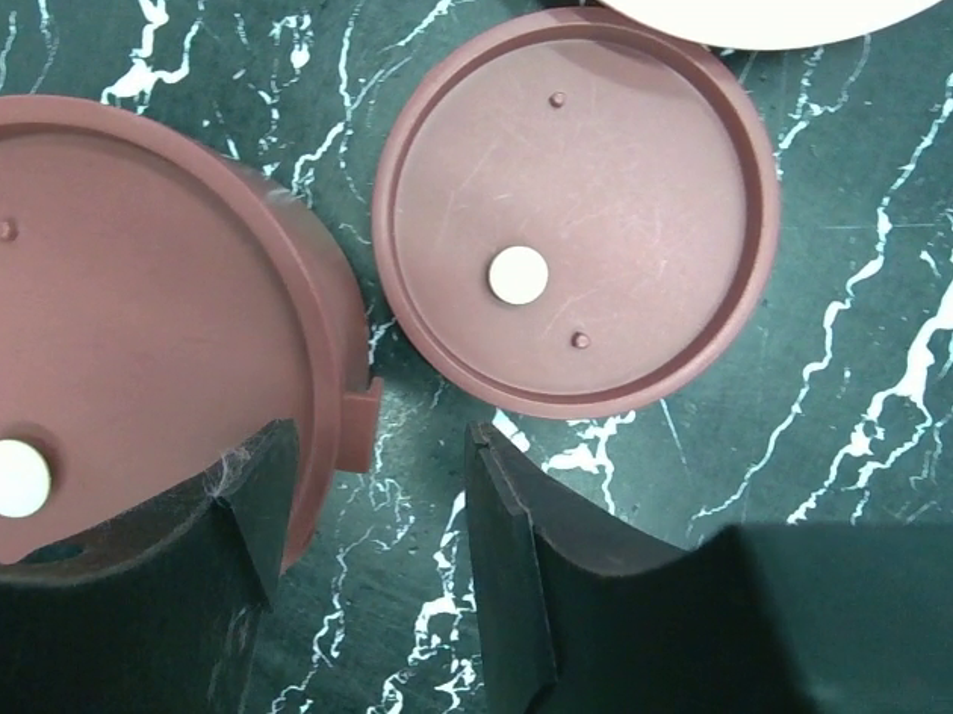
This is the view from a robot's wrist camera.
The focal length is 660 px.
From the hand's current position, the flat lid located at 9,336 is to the left.
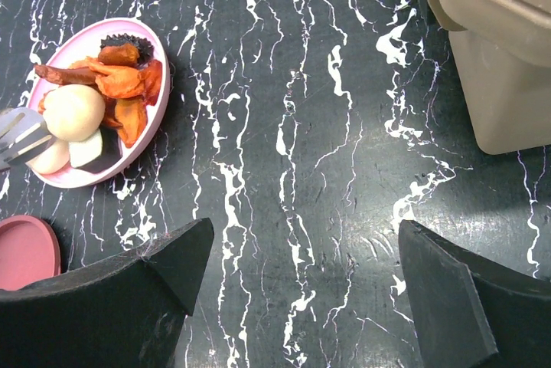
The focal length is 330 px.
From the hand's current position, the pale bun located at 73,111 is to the left.
